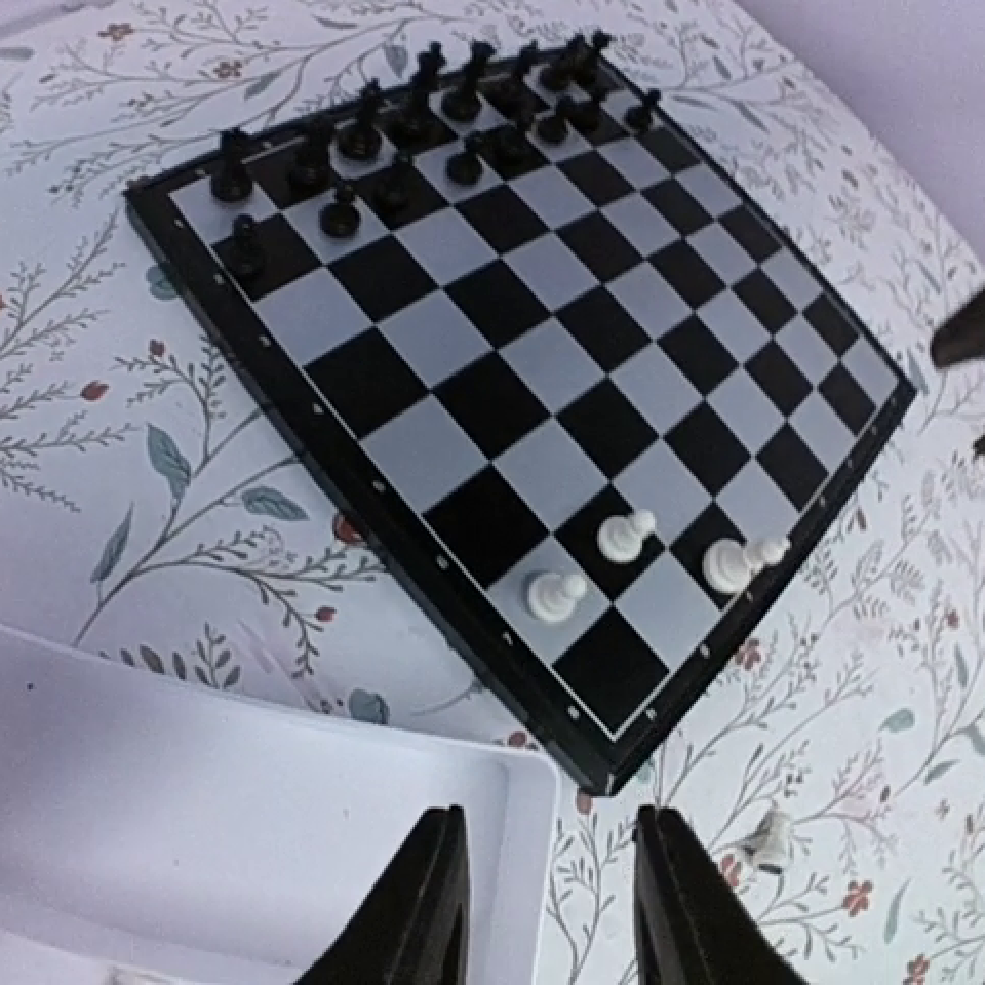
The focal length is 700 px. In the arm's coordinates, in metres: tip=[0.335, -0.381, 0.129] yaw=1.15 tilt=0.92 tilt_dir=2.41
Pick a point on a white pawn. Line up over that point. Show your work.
White pawn: pixel (622, 534)
Going straight down, the gripper lands at: (408, 800)
Offset right in the image ≈ 0.064 m
Offset up in the image ≈ 0.088 m
Image right, in the arm's axes = (cos(yaw), sin(yaw)) = (cos(1.15), sin(1.15)) = (0.408, 0.913)
Image up, in the arm's axes = (-sin(yaw), cos(yaw)) = (-0.913, 0.408)
Move = offset right · image right + offset up · image up = 0.064 · (0.408, 0.913) + 0.088 · (-0.913, 0.408) = (-0.054, 0.094) m
Target = tip + move = (0.335, -0.381) + (-0.054, 0.094) = (0.281, -0.287) m
Length of the move = √((-0.054)² + 0.094²) = 0.108 m
Already lined up (within 0.02 m)? 0.108 ≥ 0.02, so no
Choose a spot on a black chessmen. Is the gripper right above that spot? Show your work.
Black chessmen: pixel (230, 185)
Going straight down, the gripper lands at: (408, 800)
Offset right in the image ≈ -0.092 m
Offset up in the image ≈ 0.205 m
Image right, in the arm's axes = (cos(yaw), sin(yaw)) = (cos(1.15), sin(1.15)) = (0.408, 0.913)
Image up, in the arm's axes = (-sin(yaw), cos(yaw)) = (-0.913, 0.408)
Move = offset right · image right + offset up · image up = -0.092 · (0.408, 0.913) + 0.205 · (-0.913, 0.408) = (-0.225, 0.000) m
Target = tip + move = (0.335, -0.381) + (-0.225, 0.000) = (0.110, -0.381) m
Length of the move = √((-0.225)² + 0.000²) = 0.225 m
Lined up (within 0.02 m)? 0.225 ≥ 0.02, so no
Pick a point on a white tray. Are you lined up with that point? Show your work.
White tray: pixel (101, 811)
Going straight down, the gripper lands at: (408, 800)
Offset right in the image ≈ -0.096 m
Offset up in the image ≈ -0.014 m
Image right, in the arm's axes = (cos(yaw), sin(yaw)) = (cos(1.15), sin(1.15)) = (0.408, 0.913)
Image up, in the arm's axes = (-sin(yaw), cos(yaw)) = (-0.913, 0.408)
Move = offset right · image right + offset up · image up = -0.096 · (0.408, 0.913) + (-0.014) · (-0.913, 0.408) = (-0.026, -0.093) m
Target = tip + move = (0.335, -0.381) + (-0.026, -0.093) = (0.309, -0.474) m
Length of the move = √((-0.026)² + (-0.093)²) = 0.097 m
Lined up (within 0.02 m)? 0.097 ≥ 0.02, so no
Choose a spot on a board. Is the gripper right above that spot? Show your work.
Board: pixel (581, 337)
Going straight down, the gripper lands at: (408, 800)
Offset right in the image ≈ 0.053 m
Offset up in the image ≈ 0.170 m
Image right, in the arm's axes = (cos(yaw), sin(yaw)) = (cos(1.15), sin(1.15)) = (0.408, 0.913)
Image up, in the arm's axes = (-sin(yaw), cos(yaw)) = (-0.913, 0.408)
Move = offset right · image right + offset up · image up = 0.053 · (0.408, 0.913) + 0.170 · (-0.913, 0.408) = (-0.134, 0.118) m
Target = tip + move = (0.335, -0.381) + (-0.134, 0.118) = (0.201, -0.263) m
Length of the move = √((-0.134)² + 0.118²) = 0.179 m
Lined up (within 0.02 m)? 0.179 ≥ 0.02, so no
